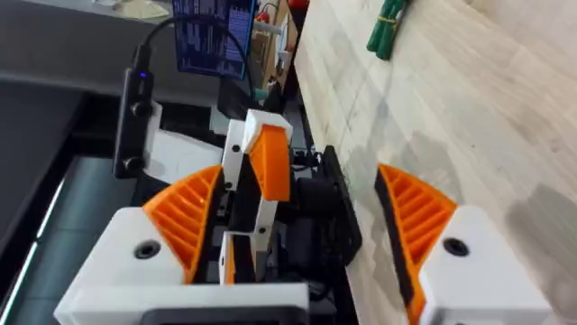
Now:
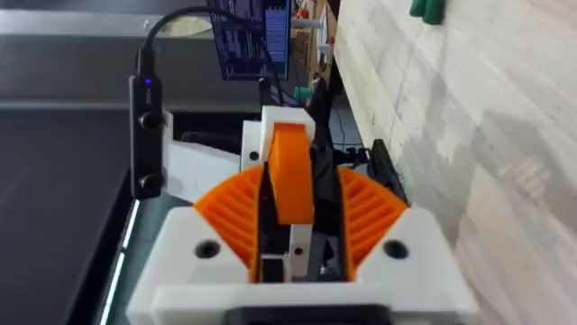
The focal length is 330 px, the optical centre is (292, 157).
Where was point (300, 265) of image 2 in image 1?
[263, 243]
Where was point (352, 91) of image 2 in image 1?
[309, 100]
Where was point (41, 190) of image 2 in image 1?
out of view
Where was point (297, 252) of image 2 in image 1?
[260, 231]
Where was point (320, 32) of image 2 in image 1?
[280, 38]
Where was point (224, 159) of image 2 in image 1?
[206, 149]
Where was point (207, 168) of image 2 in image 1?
[191, 155]
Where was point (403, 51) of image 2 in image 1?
[357, 75]
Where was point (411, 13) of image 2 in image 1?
[367, 48]
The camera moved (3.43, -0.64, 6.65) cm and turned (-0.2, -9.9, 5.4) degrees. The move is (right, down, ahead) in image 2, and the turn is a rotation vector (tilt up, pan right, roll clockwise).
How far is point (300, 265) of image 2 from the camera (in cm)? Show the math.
In image 1: (263, 243)
Lens distortion: small
With the camera's turn undone = (263, 243) rotated by (0.2, 9.9, -5.4) degrees = (328, 242)
Disparity in x = 328 - 300 = 28 px
Pixels from centre = 328 - 292 = 36 px
Depth = (focal length * move right - pixels from centre * move ahead) / disparity = (330 * 3.43 - 36 * 6.65) / 28 = (1131.9 - 239.4) / 28 = 892.5 / 28 = 31.9 cm
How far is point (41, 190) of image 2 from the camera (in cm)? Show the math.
In image 1: out of view, so can't triangulate
Estimated depth ~ 267.3 cm
